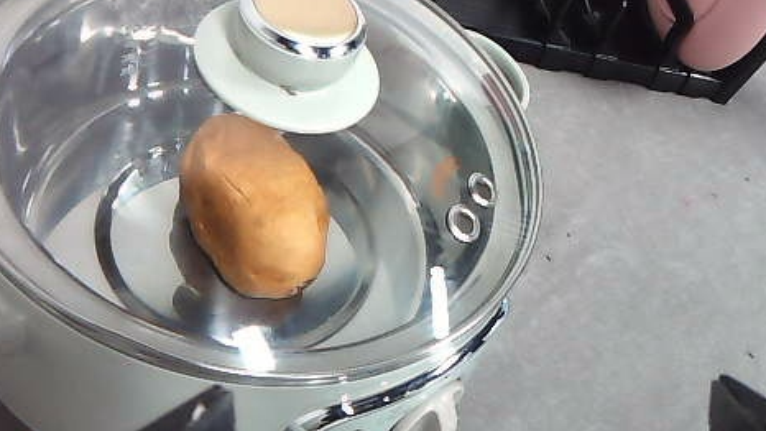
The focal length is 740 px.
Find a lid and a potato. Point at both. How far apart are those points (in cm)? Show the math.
Lid: at (76, 97), depth ≈ 34.1 cm
Potato: at (252, 196), depth ≈ 33.1 cm
Difference across the image ≈ 9.4 cm
Depth difference = 34.1 - 33.1 = 1.0 cm
Total distance = √(difference across the image² + depth difference²) = √(9.4² + 1.0²) = 9.5 cm
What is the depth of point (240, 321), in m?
0.356
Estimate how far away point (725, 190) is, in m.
0.652
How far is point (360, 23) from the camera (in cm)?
28.3
